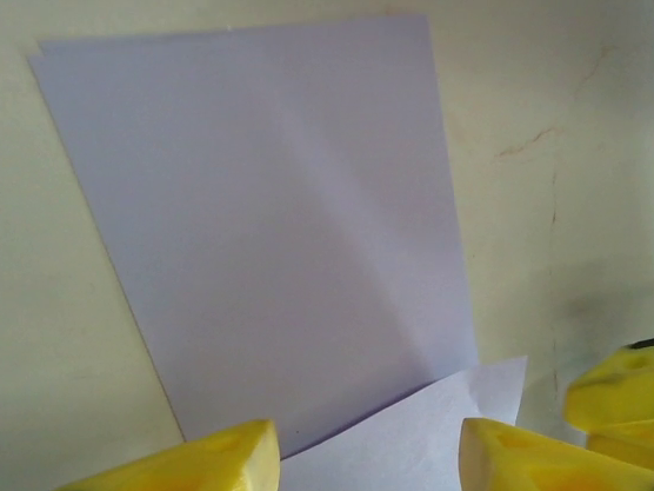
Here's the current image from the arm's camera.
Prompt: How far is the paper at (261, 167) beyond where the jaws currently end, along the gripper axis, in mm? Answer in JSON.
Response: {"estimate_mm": 42}

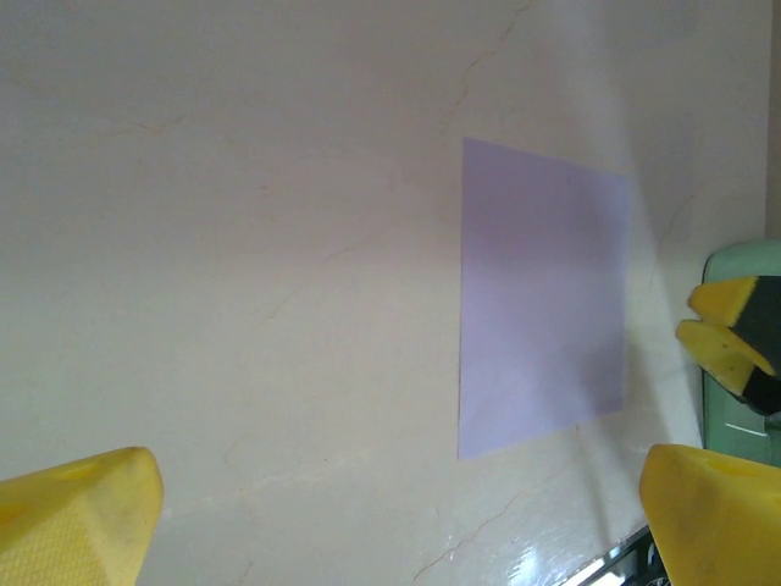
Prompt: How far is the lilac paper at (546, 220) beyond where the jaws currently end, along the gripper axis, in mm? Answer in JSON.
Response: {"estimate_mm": 257}

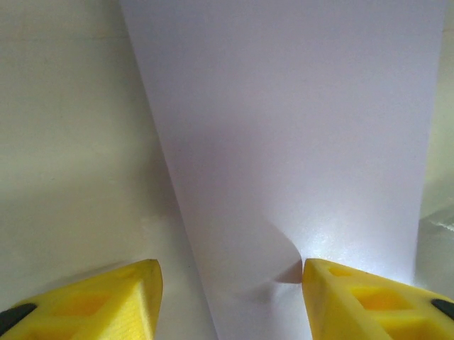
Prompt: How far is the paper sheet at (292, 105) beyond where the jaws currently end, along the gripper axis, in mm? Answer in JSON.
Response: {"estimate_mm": 29}

